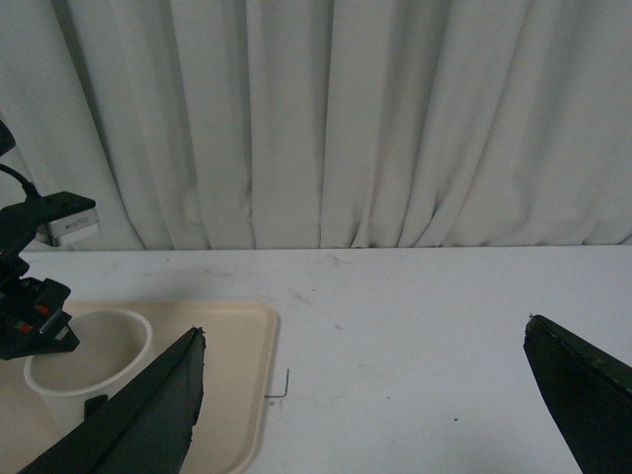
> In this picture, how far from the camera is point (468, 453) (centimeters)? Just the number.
34.2
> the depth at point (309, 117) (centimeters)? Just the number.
48.5
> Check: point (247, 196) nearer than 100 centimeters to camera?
yes
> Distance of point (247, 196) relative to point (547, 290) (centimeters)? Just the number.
43.8
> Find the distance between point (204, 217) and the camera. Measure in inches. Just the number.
22.9
